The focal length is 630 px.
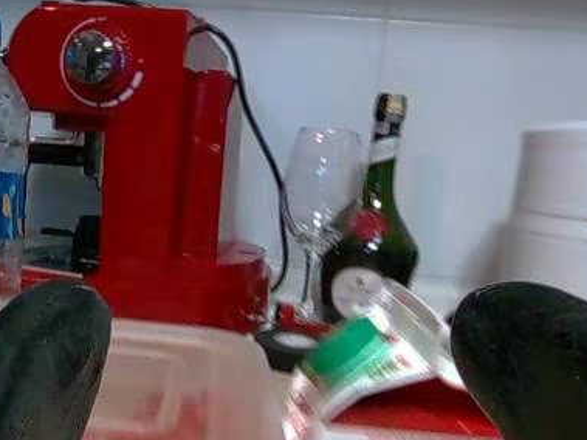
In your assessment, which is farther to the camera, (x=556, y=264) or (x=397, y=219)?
(x=397, y=219)

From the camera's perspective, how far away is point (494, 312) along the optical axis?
0.314 feet

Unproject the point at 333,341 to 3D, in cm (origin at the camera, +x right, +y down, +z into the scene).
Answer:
(1.5, 4.6, 23.8)

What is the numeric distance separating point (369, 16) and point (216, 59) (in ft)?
0.76

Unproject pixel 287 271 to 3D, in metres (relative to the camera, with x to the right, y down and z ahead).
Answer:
(-0.008, 0.056, 0.677)

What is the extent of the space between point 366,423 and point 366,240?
16.47 inches

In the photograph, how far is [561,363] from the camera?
7.8 centimetres

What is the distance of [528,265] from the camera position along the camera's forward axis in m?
0.55

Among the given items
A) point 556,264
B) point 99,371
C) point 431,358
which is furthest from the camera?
point 556,264

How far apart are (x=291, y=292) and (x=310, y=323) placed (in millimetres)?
97

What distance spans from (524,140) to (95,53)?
0.39m

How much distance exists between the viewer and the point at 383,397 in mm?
211

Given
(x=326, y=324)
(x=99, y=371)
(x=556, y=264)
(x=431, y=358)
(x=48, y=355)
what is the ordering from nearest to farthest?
1. (x=48, y=355)
2. (x=99, y=371)
3. (x=431, y=358)
4. (x=556, y=264)
5. (x=326, y=324)

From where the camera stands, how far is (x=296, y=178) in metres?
0.61

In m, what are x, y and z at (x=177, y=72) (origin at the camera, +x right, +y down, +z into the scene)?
(-0.098, -0.123, 0.529)

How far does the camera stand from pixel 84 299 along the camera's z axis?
0.298 ft

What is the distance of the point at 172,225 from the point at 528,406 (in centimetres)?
47.7

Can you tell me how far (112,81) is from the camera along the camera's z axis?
0.53 metres

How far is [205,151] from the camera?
21.98 inches

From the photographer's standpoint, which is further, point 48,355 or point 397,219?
point 397,219

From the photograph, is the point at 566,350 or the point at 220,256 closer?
the point at 566,350

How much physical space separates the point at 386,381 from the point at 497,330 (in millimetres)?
118

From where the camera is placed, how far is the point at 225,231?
1.980 feet
